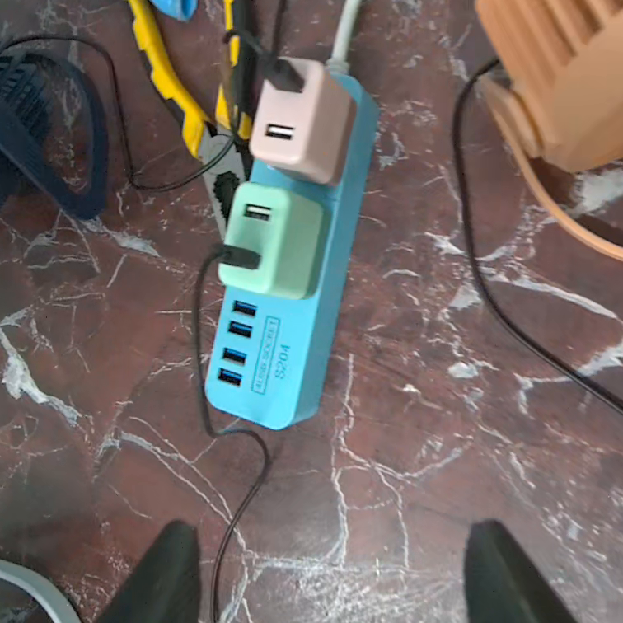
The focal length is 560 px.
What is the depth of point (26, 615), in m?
0.326
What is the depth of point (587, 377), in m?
0.241
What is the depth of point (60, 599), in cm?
31.5
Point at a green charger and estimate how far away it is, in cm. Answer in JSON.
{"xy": [274, 222], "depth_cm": 21.7}
